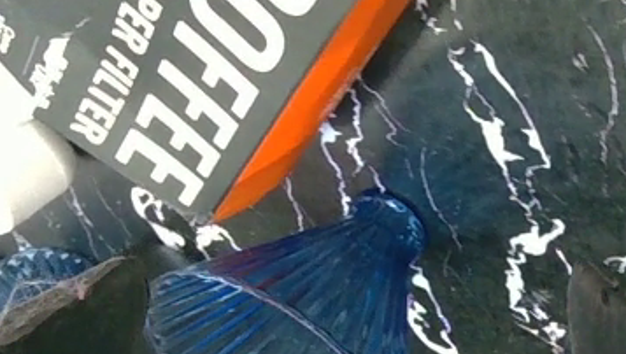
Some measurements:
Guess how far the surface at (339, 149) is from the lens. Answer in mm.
272 millimeters
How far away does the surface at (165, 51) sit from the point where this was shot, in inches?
8.2 inches
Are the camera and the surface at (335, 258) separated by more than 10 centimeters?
Yep
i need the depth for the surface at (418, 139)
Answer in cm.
24.7 centimeters
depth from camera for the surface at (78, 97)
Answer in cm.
23.6 centimeters
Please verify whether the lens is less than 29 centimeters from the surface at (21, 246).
Nope
